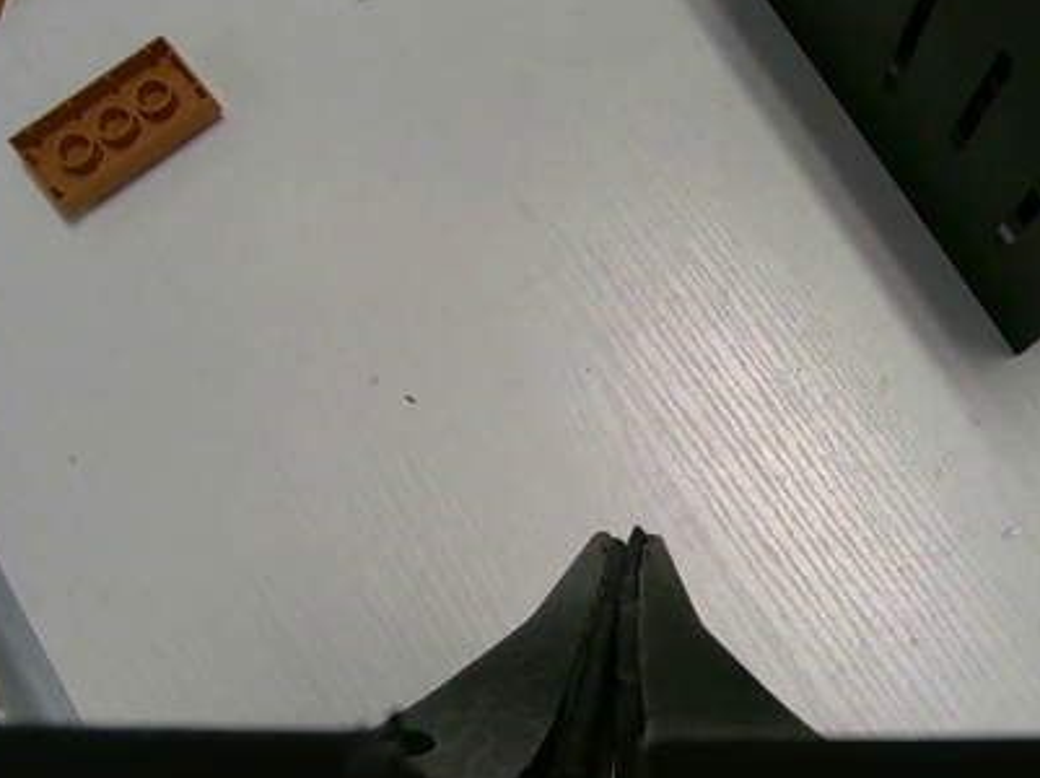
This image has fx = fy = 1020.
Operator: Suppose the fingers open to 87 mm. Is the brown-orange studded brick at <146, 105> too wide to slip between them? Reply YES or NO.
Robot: NO
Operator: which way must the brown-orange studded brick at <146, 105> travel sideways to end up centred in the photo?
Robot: right
